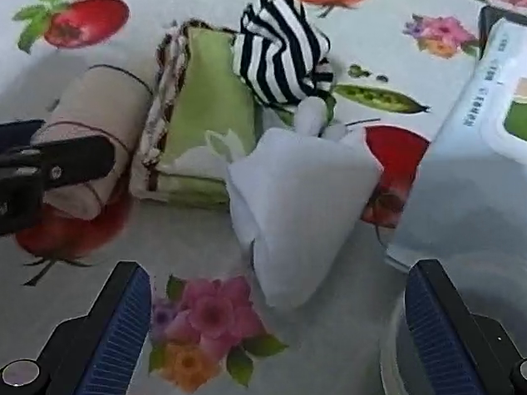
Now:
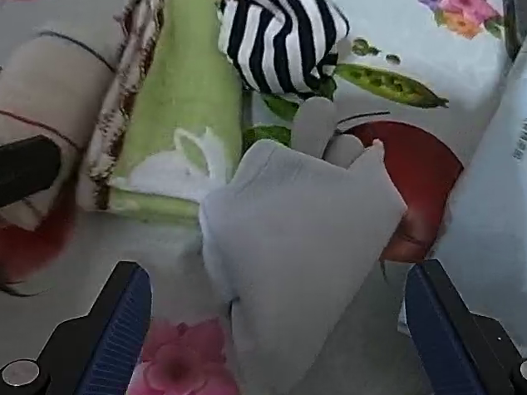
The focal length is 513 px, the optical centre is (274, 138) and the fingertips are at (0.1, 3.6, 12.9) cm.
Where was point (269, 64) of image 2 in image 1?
[271, 77]
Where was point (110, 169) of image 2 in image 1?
[157, 157]
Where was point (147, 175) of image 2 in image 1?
[186, 163]
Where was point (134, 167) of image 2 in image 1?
[176, 158]
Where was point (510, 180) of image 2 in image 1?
[464, 143]
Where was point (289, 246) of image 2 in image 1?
[294, 210]
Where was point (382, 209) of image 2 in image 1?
[364, 173]
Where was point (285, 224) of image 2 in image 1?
[290, 192]
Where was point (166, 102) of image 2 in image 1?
[196, 113]
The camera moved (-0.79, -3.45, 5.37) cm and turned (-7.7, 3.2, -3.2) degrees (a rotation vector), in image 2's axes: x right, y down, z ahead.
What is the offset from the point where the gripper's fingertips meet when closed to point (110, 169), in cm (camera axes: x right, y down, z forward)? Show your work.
In image 1: (157, 157)
Lens distortion: small
With the camera's turn undone = (157, 157) rotated by (7.7, -3.2, 3.2) degrees = (127, 80)
Parallax in y = 80 - 169 = -89 px
Pixels from centre = 80 - 138 = -58 px
Depth = (focal length × move down - pixels from centre × move ahead) / parallax = (513 × (-3.45) - (-58) × 5.37) / (-89) = (-1769.85 - (-311.46)) / (-89) = -1458.39 / (-89) = 16.4 cm
Right of the camera ≈ -5.5 cm
Down from the camera ≈ 1.0 cm
From the fingertips = (right, down, depth) - fingertips = (-5.5, 1.0, 16.4) - (0.1, 3.6, 12.9) = (-5.6, -2.6, 3.5) cm
If I closed now, would that point be between the fingertips? no
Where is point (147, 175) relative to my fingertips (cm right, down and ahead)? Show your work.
In image 1: (186, 163)
Lens distortion: small
With the camera's turn undone = (186, 163) rotated by (7.7, -3.2, 3.2) degrees = (156, 88)
Parallax in y = 88 - 175 = -87 px
Pixels from centre = 88 - 138 = -50 px
Depth = (focal length × move down - pixels from centre × move ahead) / parallax = (513 × (-3.45) - (-50) × 5.37) / (-87) = (-1769.85 - (-268.5)) / (-87) = -1501.35 / (-87) = 17.3 cm
Right of the camera ≈ -4.4 cm
Down from the camera ≈ 1.3 cm
From the fingertips = (right, down, depth) - fingertips = (-4.4, 1.3, 17.3) - (0.1, 3.6, 12.9) = (-4.5, -2.3, 4.4) cm
If I closed now, would that point be between the fingertips? no
